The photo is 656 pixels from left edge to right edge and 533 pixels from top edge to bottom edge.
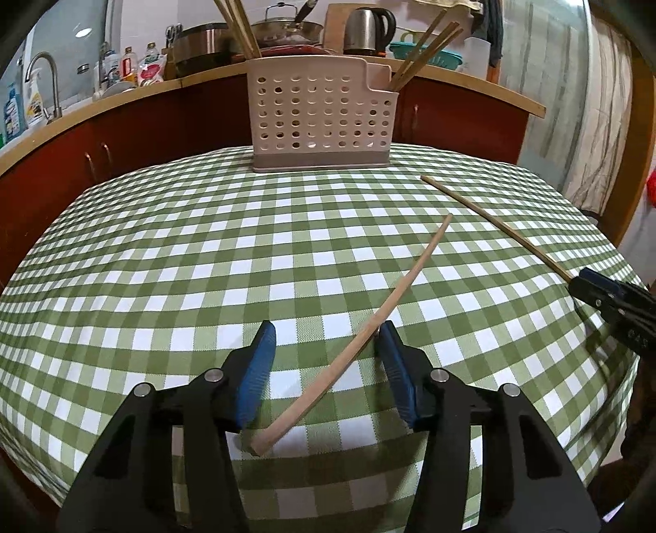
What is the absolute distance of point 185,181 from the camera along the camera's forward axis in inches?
11.28

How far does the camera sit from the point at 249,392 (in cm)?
7.7

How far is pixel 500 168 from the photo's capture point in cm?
39.9

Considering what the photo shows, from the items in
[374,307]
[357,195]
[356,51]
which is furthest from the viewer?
[356,51]

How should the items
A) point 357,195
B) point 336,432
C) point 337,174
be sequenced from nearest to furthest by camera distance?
point 336,432 → point 357,195 → point 337,174

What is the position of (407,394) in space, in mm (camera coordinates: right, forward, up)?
(25, 71, -41)

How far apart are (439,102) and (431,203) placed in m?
0.482

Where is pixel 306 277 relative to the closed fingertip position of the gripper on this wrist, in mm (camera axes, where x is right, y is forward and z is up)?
(-14, 30, 27)

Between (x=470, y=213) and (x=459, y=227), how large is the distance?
0.137ft

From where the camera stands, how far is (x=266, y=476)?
0.074m

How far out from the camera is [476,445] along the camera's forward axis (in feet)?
0.260

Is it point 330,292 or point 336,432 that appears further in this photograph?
point 330,292

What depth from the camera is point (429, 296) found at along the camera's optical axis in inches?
5.89

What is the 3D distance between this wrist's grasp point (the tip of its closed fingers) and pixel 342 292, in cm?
2.8

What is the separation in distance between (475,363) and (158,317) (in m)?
0.187

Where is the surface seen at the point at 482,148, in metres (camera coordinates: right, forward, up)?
(0.432, 0.558, 0.327)

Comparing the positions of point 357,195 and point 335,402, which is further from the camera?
point 357,195

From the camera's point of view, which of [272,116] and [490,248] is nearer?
[490,248]

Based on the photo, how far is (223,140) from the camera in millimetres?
721

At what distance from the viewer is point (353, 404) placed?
0.102 metres

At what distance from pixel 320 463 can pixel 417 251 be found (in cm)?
15.7

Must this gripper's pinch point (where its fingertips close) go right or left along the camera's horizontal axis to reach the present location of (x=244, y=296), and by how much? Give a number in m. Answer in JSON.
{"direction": "left", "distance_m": 0.051}

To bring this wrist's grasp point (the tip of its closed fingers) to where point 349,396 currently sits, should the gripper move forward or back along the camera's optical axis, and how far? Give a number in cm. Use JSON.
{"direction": "back", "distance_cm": 2.6}

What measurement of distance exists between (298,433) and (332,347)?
48 millimetres

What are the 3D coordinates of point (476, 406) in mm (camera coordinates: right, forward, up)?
(47, 60, -44)

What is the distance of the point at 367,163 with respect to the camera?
313 mm

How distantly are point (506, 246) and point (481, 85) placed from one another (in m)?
0.541
